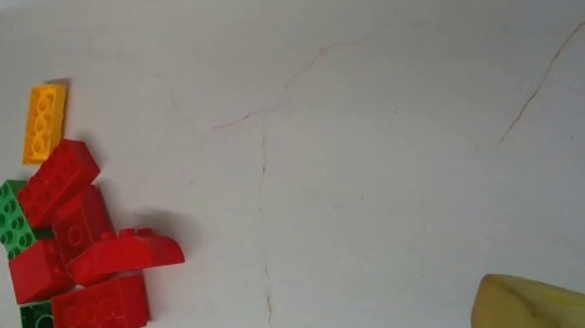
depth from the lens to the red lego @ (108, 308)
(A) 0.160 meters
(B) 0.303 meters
B
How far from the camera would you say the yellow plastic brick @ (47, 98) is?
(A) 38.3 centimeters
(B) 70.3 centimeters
A
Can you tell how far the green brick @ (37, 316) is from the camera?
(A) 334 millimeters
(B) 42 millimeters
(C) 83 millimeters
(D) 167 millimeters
A
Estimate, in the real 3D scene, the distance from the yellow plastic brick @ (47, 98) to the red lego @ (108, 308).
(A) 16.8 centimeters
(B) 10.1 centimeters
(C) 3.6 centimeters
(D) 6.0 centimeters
A
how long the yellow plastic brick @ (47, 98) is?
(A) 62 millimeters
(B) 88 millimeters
A
